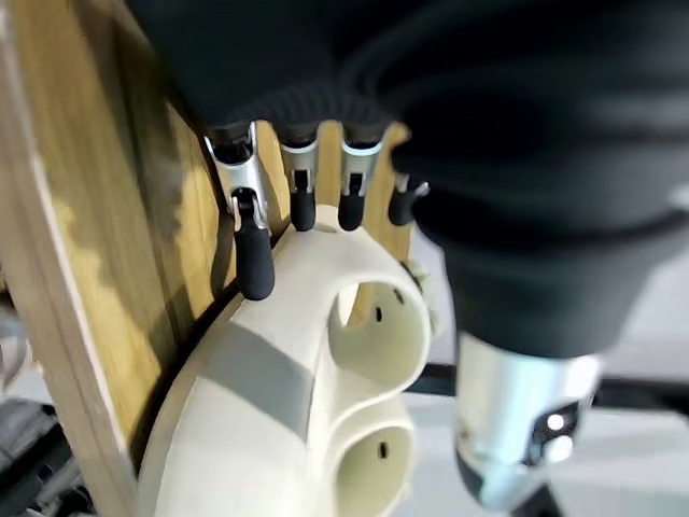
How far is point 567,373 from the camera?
3.28 inches

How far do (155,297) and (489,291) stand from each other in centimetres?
10.6

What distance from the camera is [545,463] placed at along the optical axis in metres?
0.11

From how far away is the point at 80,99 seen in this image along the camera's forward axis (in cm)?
7.8

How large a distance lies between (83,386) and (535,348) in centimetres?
12.2

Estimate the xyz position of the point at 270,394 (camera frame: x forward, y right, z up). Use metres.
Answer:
(0.112, -0.027, -0.038)

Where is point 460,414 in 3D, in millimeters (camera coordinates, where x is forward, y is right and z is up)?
(116, 37, -47)

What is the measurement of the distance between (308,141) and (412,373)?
0.365ft

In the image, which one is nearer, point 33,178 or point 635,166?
point 635,166

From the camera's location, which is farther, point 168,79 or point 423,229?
point 168,79

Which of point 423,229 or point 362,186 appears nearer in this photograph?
point 423,229

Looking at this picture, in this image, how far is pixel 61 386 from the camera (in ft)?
0.32

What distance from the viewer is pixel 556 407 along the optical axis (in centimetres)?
9.2

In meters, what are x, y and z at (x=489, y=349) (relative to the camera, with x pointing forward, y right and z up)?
(0.089, 0.036, -0.019)

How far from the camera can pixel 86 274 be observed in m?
0.09

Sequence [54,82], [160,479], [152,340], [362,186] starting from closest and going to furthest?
[54,82], [160,479], [152,340], [362,186]

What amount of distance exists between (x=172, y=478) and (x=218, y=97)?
99 mm

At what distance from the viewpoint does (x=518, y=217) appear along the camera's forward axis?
0.198 feet

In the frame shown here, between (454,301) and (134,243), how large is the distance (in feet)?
0.32

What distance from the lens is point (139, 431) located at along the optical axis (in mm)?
109

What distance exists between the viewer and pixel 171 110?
0.11 metres

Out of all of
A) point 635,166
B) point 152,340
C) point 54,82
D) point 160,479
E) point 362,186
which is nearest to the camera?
point 635,166
